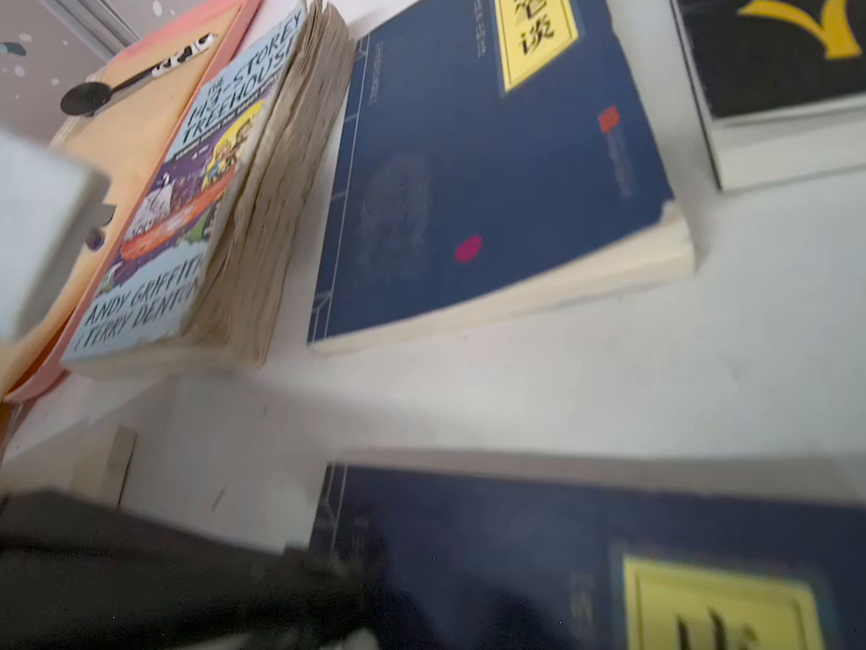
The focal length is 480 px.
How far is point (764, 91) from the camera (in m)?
0.103
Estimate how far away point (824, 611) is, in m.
0.069
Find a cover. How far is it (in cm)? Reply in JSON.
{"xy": [152, 276], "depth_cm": 19.1}
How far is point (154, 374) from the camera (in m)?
0.204
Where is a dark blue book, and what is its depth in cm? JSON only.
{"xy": [545, 591], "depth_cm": 8.9}
